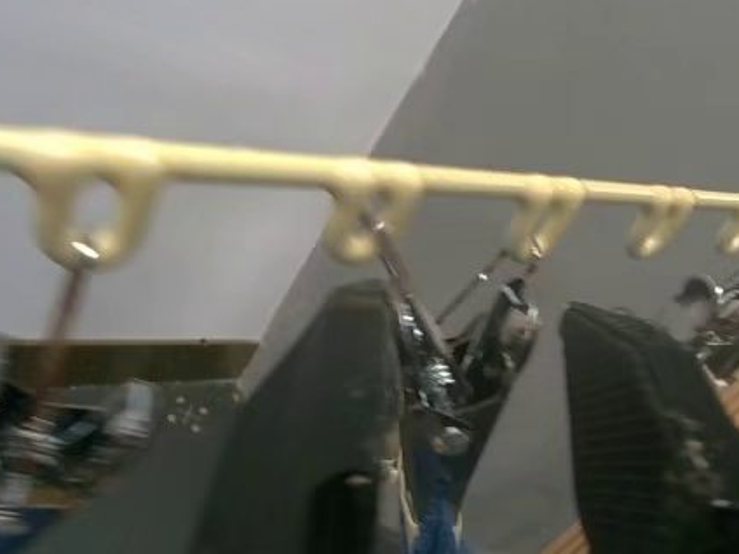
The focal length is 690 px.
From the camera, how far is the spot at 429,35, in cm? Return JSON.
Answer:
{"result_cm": 87.3}
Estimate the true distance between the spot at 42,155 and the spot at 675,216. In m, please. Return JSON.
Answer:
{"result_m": 0.147}
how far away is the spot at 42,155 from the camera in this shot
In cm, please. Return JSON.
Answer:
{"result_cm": 9.4}
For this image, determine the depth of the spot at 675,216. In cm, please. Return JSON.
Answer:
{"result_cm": 17.3}
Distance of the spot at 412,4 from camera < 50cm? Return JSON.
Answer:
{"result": false}
